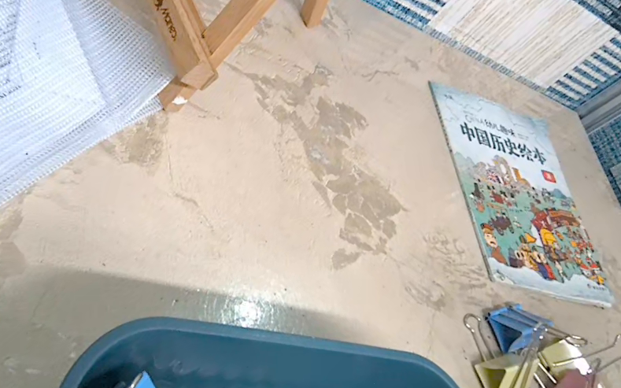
(1) How far off is point column 170, row 275 from whoever took this picture? I need it in centimeters.
Solution: 30.7 cm.
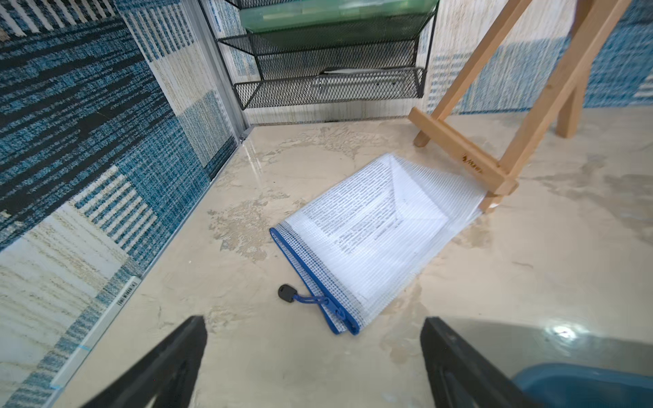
(2) How far off is point column 584, row 167 from whoever took this picture? I need it in centimeters.
Solution: 30.8 cm.
